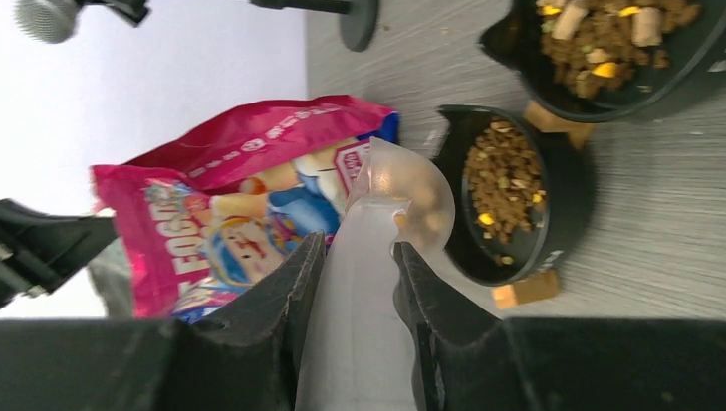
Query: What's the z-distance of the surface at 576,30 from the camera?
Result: 242 millimetres
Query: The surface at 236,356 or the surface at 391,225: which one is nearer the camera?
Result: the surface at 236,356
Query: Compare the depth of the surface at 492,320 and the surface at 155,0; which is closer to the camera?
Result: the surface at 492,320
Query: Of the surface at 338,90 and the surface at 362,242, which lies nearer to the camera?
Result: the surface at 362,242
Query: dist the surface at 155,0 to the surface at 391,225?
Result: 809 millimetres
